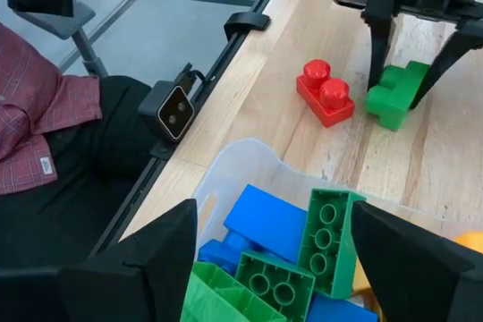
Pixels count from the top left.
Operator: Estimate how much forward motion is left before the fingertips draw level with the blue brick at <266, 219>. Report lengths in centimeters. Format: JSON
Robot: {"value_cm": 9.0}
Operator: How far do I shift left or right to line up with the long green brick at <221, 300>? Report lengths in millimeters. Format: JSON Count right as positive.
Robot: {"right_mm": -25}
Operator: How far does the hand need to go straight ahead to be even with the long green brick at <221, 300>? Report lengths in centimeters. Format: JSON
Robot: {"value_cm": 1.8}
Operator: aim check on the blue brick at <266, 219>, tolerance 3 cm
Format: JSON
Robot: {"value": false}
